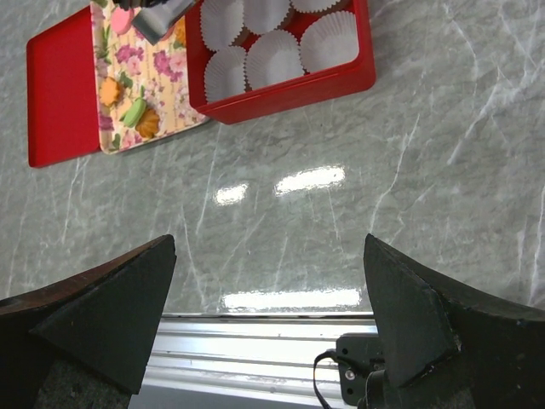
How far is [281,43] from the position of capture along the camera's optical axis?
385 millimetres

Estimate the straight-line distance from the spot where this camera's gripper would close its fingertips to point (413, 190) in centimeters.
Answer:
23.1

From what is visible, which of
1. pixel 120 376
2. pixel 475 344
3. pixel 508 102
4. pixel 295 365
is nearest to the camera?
pixel 475 344

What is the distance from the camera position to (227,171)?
0.429 m

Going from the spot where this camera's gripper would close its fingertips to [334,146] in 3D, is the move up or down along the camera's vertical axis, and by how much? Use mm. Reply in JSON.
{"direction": "up", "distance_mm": 81}

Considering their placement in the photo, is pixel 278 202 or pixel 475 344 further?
pixel 278 202

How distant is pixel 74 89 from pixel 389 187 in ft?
1.814

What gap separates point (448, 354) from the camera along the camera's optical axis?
7.2 centimetres

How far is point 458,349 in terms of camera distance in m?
0.068

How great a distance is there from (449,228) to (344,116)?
15.7 centimetres

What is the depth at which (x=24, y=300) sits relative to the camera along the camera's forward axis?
3.05 inches

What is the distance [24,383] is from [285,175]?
13.35 inches

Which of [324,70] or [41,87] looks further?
[41,87]

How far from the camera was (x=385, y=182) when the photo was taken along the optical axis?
0.344 meters

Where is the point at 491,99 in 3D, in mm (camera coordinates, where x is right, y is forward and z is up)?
(196, 306, 96)

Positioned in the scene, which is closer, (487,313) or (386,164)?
(487,313)

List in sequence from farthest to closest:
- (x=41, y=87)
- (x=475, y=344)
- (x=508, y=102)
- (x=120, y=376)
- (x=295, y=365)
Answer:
(x=41, y=87) → (x=295, y=365) → (x=508, y=102) → (x=120, y=376) → (x=475, y=344)

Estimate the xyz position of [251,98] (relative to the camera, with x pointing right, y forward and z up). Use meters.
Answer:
(-0.030, 0.356, 0.111)

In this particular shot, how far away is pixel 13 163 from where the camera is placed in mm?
652

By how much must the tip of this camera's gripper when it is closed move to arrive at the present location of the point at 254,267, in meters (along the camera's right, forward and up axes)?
(-0.025, 0.257, -0.060)

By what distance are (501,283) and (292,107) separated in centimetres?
27.4

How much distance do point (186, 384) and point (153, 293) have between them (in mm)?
386

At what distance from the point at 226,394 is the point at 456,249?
12.60 inches

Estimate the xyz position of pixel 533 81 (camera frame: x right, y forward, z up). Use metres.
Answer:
(0.225, 0.293, 0.107)

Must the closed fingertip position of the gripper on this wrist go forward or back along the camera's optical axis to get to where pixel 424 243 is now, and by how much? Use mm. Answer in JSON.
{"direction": "forward", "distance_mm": 176}

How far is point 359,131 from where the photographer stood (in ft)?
1.174

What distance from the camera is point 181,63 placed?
1.525 feet
